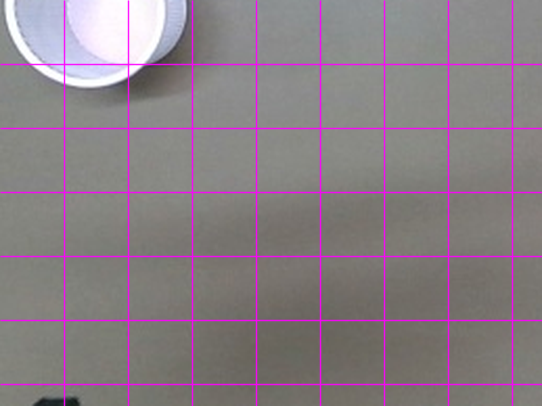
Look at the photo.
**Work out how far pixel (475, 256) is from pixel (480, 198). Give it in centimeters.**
4.4 centimetres

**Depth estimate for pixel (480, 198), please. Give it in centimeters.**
57.2 centimetres

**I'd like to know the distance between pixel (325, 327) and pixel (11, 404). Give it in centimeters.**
23.3 centimetres

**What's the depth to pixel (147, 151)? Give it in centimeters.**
57.9 centimetres

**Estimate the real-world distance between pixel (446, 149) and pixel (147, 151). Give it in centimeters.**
20.9 centimetres

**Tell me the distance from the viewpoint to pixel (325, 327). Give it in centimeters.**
60.2 centimetres

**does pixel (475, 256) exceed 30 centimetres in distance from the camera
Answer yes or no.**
Yes

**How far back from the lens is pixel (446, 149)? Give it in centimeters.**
56.5 centimetres

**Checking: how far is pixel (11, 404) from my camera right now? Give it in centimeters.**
63.0 centimetres

